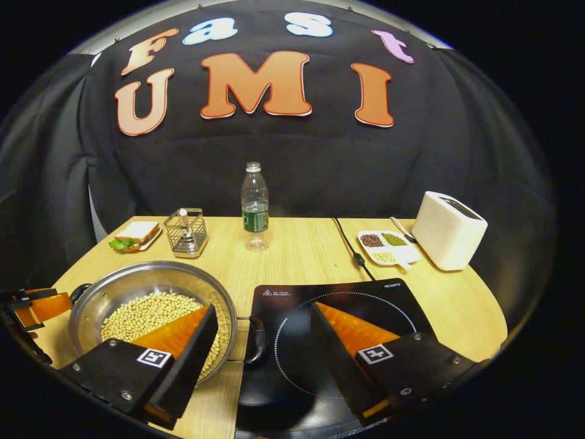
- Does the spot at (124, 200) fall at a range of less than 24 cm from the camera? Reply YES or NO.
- NO
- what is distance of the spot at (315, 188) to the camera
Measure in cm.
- Approx. 70.0 cm
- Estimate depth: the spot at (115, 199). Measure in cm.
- Approx. 54.0 cm
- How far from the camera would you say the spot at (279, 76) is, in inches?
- Approx. 19.3 in
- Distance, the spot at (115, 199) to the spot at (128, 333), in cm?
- Approx. 66.1 cm
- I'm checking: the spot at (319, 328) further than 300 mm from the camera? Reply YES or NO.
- NO
